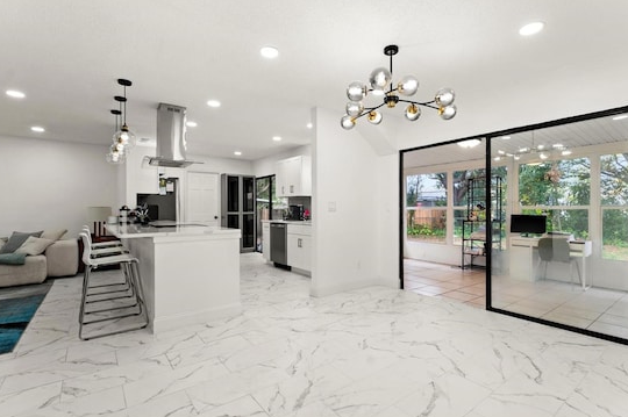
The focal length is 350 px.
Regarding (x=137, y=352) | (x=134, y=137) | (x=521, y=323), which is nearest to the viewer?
(x=137, y=352)

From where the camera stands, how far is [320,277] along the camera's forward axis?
4.50 m

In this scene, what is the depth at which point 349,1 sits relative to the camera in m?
2.24

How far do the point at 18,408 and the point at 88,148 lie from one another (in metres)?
6.05

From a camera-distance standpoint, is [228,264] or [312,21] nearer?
[312,21]

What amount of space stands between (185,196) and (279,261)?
2917 millimetres

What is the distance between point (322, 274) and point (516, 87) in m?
3.06

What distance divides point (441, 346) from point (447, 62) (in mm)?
2482

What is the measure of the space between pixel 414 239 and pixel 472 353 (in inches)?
224

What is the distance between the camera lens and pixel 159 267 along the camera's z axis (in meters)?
3.36

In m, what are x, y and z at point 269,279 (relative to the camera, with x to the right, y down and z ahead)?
(-0.72, 1.15, 5.67)

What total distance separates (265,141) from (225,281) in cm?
355

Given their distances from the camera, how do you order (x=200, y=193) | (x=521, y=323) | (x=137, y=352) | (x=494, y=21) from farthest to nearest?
1. (x=200, y=193)
2. (x=521, y=323)
3. (x=137, y=352)
4. (x=494, y=21)

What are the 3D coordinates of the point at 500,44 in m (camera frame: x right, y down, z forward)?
(1.49, -1.31, 2.74)

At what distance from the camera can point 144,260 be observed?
391cm

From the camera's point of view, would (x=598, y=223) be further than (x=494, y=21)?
Yes

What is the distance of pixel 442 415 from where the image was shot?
2.00 metres

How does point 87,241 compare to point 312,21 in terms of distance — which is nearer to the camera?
point 312,21

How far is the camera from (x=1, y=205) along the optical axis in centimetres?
627

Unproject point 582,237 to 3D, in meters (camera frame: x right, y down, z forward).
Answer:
(2.62, 0.28, 3.33)

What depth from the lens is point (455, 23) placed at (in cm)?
246

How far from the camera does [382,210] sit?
5.15m

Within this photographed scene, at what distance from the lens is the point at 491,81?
11.4ft
